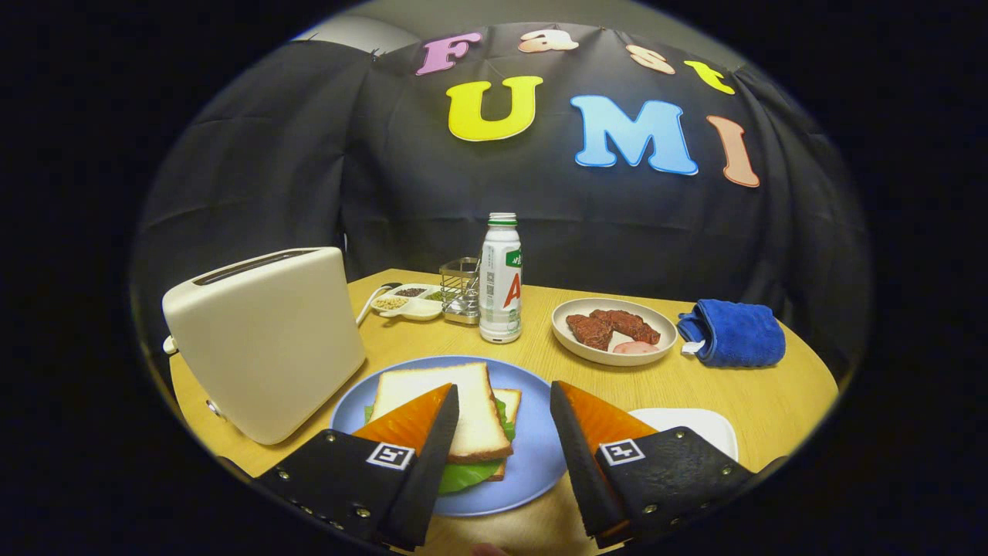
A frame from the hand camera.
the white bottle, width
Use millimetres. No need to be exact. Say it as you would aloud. Fifty-eight millimetres.
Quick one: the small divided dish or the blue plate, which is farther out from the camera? The small divided dish.
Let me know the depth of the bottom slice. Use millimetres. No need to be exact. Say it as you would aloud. Two hundred sixteen millimetres.
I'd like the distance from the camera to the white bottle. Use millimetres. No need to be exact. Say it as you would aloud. Three hundred forty-one millimetres.
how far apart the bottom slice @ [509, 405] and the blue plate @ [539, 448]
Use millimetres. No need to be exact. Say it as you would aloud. Fifty-seven millimetres.
